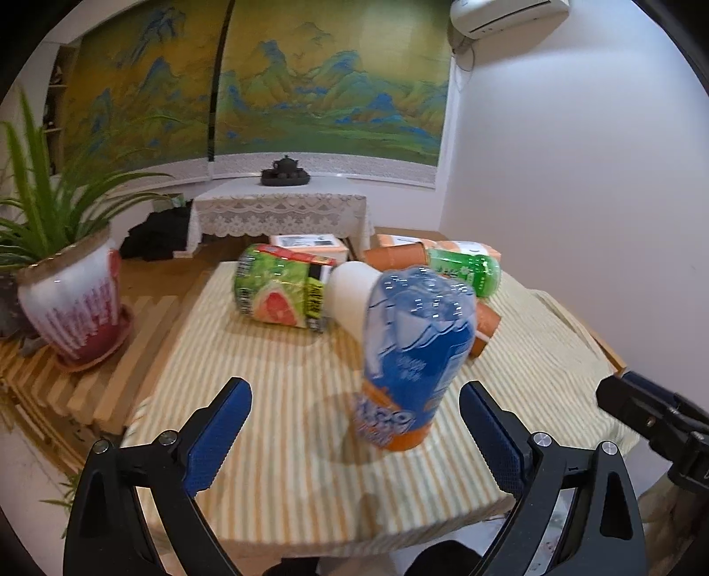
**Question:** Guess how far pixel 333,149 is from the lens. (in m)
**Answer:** approximately 1.500 metres

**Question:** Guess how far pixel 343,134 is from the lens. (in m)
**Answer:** approximately 1.455 metres

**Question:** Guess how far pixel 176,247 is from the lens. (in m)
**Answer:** approximately 1.106 metres

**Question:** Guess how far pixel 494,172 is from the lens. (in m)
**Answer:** approximately 1.213 metres

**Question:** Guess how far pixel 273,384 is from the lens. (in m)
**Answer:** approximately 0.229 metres

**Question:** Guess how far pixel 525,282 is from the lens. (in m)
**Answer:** approximately 1.074 metres

